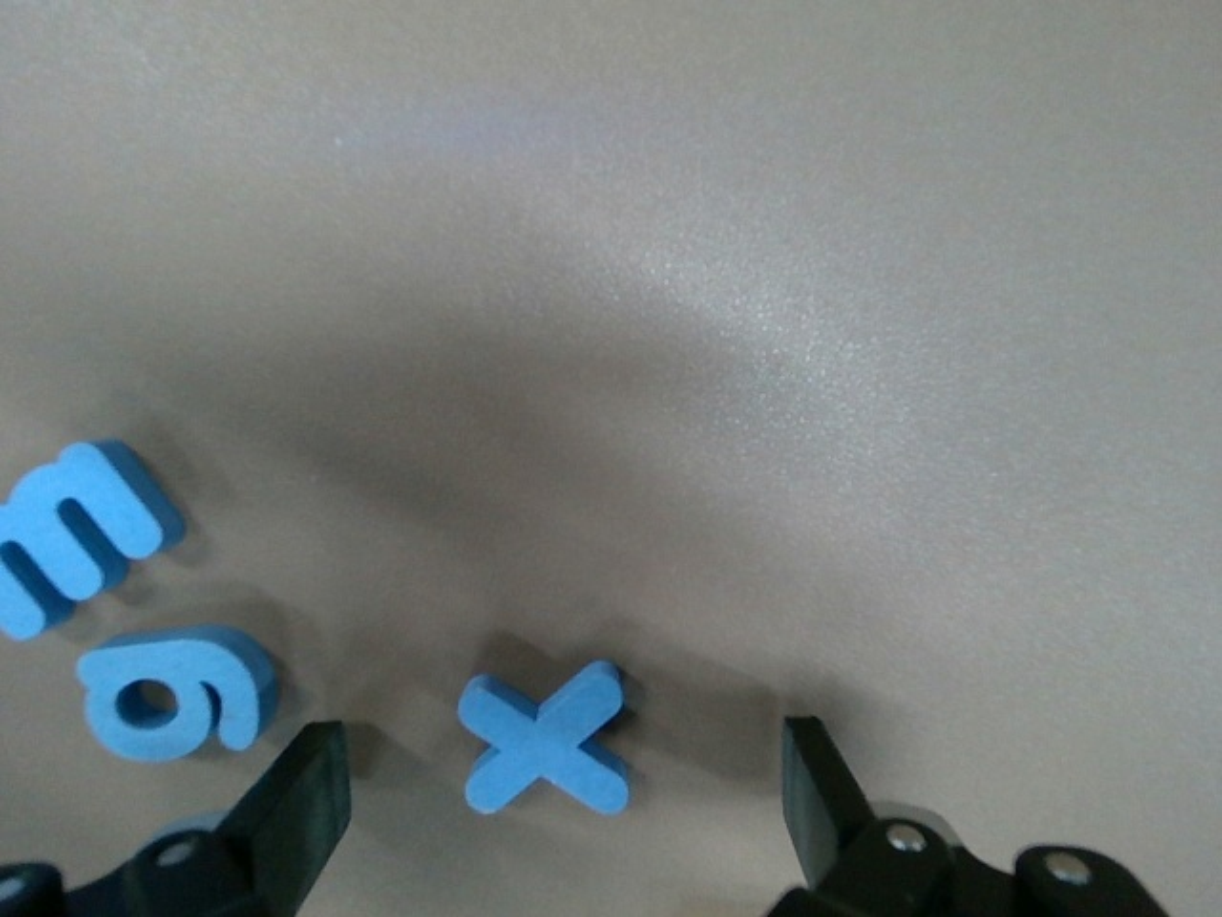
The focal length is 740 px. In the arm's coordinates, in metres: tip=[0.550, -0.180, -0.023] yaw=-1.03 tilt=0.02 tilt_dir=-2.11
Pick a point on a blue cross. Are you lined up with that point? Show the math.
Blue cross: at (541, 740)
Going straight down, the gripper lands at: (566, 730)
Gap right in the picture ≈ -0.004 m
Gap up in the picture ≈ 0.011 m
Picture right, in the arm's axes = (cos(yaw), sin(yaw)) = (cos(-1.03), sin(-1.03)) = (0.515, -0.857)
Picture up, in the arm's axes = (-sin(yaw), cos(yaw)) = (0.857, 0.515)
Move = gap right · picture right + gap up · picture up = -0.004 · (0.515, -0.857) + 0.011 · (0.857, 0.515) = (0.007, 0.009) m
Target = tip + move = (0.550, -0.180) + (0.007, 0.009) = (0.557, -0.171) m
Length of the move = √(0.007² + 0.009²) = 0.011 m
Lined up (within 0.02 m)? 0.011 < 0.02, so yes
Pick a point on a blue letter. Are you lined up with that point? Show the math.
Blue letter: at (90, 511)
Going straight down, the gripper lands at: (566, 730)
Gap right in the picture ≈ -0.085 m
Gap up in the picture ≈ 0.055 m
Picture right, in the arm's axes = (cos(yaw), sin(yaw)) = (cos(-1.03), sin(-1.03)) = (0.515, -0.857)
Picture up, in the arm's axes = (-sin(yaw), cos(yaw)) = (0.857, 0.515)
Move = gap right · picture right + gap up · picture up = -0.085 · (0.515, -0.857) + 0.055 · (0.857, 0.515) = (0.003, 0.101) m
Target = tip + move = (0.550, -0.180) + (0.003, 0.101) = (0.553, -0.079) m
Length of the move = √(0.003² + 0.101²) = 0.101 m
Lined up (within 0.02 m)? 0.101 ≥ 0.02, so no
